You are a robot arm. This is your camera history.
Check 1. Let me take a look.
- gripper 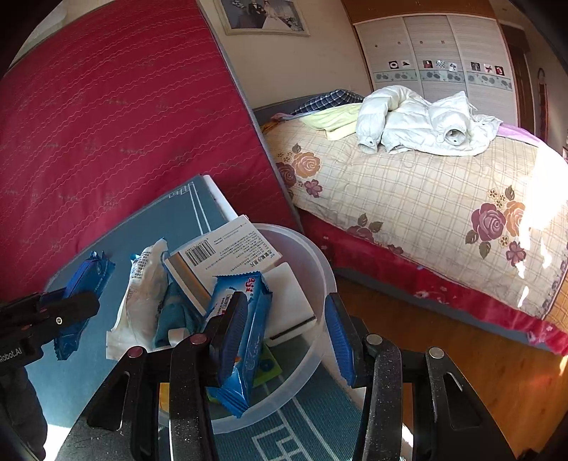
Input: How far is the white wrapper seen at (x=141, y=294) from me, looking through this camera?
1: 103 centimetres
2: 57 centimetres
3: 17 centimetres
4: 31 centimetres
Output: 3
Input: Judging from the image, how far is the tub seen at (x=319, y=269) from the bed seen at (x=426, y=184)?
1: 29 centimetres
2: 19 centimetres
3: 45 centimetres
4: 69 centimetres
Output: 4
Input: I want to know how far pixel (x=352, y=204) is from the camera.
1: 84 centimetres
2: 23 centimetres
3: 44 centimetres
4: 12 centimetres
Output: 1
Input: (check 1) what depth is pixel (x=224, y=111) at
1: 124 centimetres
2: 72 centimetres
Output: 2
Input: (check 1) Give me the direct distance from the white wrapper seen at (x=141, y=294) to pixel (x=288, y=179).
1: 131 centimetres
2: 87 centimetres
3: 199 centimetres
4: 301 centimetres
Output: 2
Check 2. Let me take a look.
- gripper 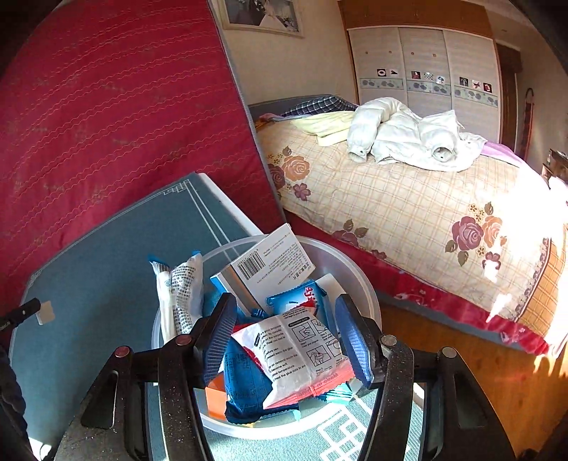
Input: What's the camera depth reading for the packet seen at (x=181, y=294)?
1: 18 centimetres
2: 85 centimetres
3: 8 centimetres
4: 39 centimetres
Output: 1
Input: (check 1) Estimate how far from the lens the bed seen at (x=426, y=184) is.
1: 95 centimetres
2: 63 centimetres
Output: 2
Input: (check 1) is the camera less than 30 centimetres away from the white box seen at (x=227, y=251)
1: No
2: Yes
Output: 2
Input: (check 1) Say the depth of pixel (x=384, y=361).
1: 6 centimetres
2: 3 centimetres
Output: 1
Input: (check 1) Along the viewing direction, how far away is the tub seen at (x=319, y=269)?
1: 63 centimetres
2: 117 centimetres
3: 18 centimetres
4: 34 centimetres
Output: 3
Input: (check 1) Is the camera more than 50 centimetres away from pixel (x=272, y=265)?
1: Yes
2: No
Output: 2
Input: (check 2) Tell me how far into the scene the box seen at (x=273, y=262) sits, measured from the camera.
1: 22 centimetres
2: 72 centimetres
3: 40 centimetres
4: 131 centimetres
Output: 1
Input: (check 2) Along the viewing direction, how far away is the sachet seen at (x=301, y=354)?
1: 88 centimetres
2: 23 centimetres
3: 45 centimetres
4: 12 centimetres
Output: 4
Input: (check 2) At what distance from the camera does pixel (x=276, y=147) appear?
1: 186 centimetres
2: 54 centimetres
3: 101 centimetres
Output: 3
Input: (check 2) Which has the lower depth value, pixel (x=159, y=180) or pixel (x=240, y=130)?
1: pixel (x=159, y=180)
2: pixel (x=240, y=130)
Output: 1
